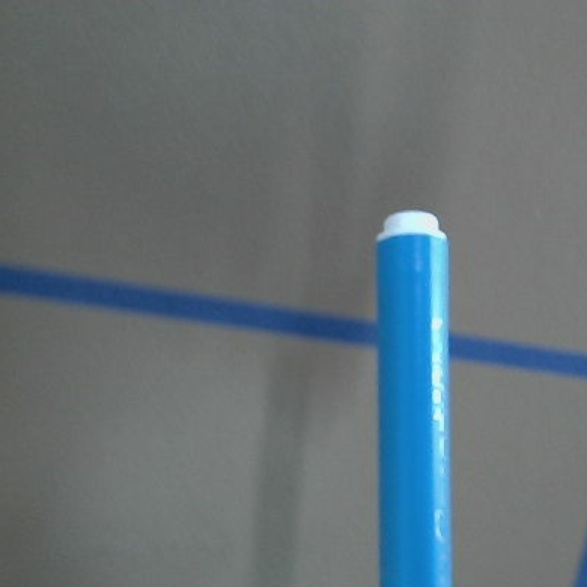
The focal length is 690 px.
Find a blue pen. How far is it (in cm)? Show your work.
Position in the image: (411, 242)
Edge pixels: (380, 463), (449, 463)
Apparent span = 449 - 380 = 69 px
Actual span ≈ 1.5 cm
Depth = focal length · actual span / apparent span = 690 · 1.5 / 69 = 15.0 cm
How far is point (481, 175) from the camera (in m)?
0.268
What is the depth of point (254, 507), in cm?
26.7
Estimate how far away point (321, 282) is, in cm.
26.0
